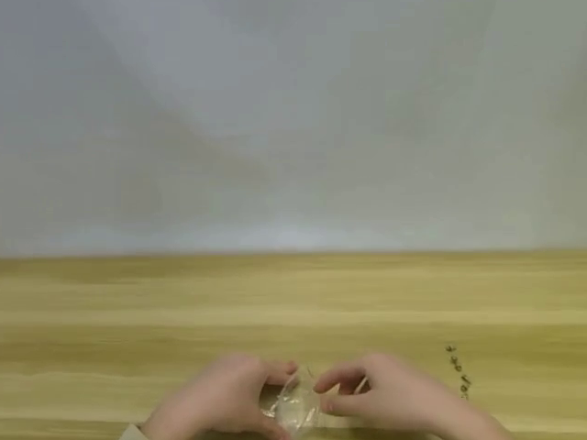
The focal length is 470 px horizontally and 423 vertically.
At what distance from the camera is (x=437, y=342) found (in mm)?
652

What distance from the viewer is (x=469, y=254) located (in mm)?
753

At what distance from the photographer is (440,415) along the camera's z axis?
441 mm

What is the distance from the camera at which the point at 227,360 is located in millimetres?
508

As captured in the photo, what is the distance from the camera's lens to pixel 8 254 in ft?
2.46

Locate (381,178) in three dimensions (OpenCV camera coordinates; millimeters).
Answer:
(124, -68, 699)

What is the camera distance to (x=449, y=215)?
733 millimetres

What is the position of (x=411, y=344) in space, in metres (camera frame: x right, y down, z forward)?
(0.147, 0.175, 0.646)

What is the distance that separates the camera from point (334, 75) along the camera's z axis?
2.052 ft

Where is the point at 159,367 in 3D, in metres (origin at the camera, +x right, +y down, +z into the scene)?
(-0.172, 0.209, 0.597)

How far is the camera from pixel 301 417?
1.863 ft

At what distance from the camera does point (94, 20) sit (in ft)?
1.88
